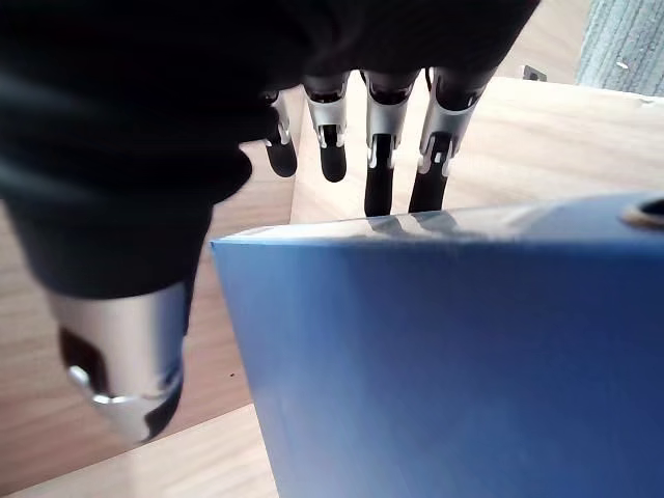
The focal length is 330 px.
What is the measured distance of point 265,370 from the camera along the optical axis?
0.403 feet

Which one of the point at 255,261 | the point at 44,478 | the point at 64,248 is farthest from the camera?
the point at 44,478

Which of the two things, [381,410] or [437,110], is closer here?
[381,410]

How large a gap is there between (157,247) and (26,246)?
0.024 metres

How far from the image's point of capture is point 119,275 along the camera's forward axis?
0.068 metres

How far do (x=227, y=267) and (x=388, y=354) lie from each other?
0.074m

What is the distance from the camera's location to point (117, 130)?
4.8cm

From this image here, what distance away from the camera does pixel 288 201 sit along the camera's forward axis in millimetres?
416

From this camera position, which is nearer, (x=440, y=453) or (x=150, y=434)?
(x=440, y=453)

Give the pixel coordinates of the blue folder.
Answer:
(446, 353)

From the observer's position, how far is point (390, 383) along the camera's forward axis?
6.8 cm

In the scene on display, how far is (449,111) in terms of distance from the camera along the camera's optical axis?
0.114m

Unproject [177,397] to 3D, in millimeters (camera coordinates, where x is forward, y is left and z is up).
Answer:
(104, 44, -42)

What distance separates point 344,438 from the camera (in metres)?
0.093

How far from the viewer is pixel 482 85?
100 mm

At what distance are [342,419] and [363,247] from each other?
0.053 metres

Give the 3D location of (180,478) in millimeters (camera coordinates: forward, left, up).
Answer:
(346, 144, -224)

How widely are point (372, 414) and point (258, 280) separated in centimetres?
5.1
